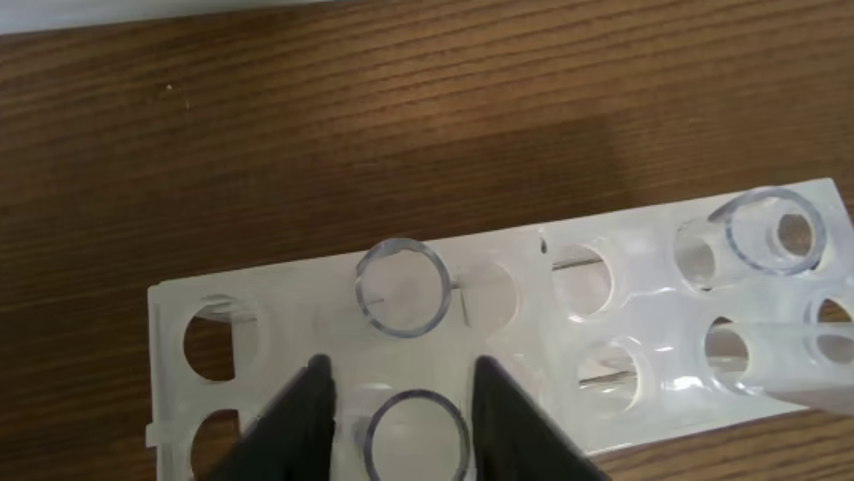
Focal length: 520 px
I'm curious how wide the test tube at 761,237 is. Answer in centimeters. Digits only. 2.2
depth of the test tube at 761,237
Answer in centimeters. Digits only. 13.5
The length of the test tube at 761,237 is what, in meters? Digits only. 0.039
